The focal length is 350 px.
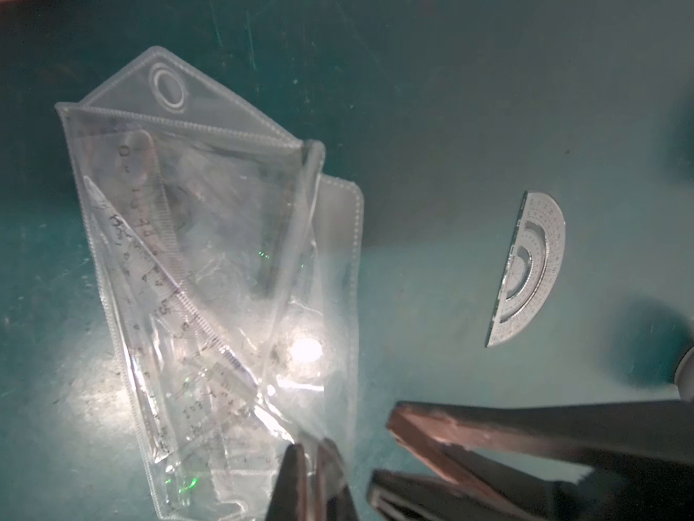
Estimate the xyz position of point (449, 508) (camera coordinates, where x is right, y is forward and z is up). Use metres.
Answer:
(0.030, 0.108, -0.070)

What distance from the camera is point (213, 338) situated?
5.30 inches

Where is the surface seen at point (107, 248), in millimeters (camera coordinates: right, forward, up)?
(-81, 111, 4)

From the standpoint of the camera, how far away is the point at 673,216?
0.314m

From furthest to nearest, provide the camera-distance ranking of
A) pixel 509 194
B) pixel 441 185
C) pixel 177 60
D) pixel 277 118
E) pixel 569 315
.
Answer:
pixel 569 315, pixel 509 194, pixel 441 185, pixel 277 118, pixel 177 60

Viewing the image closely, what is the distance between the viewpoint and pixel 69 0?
9.1 centimetres

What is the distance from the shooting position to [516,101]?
0.189 m

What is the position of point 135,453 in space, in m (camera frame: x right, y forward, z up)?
(-0.090, 0.138, -0.077)

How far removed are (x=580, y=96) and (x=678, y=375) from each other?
0.386 metres

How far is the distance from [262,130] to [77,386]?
0.112m

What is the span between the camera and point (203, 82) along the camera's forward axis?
0.113 metres

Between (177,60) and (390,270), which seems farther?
(390,270)

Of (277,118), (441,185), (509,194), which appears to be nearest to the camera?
(277,118)

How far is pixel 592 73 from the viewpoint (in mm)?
213

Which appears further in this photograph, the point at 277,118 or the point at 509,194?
the point at 509,194

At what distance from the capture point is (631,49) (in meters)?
0.224

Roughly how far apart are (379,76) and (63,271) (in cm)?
13.5

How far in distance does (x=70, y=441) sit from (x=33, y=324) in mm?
49

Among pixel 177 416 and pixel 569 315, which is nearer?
pixel 177 416

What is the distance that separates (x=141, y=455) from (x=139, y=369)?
0.042 metres

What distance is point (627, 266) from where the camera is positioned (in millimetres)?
302

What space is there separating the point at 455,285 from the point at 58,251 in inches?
7.34

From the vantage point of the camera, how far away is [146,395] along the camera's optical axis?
0.428ft
